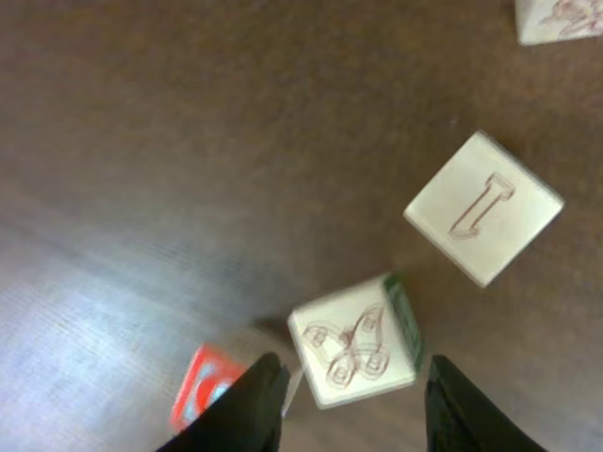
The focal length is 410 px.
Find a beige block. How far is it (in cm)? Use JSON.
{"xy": [485, 206], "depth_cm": 11.1}
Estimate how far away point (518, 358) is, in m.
0.137
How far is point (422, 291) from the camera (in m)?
0.145
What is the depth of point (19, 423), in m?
0.190
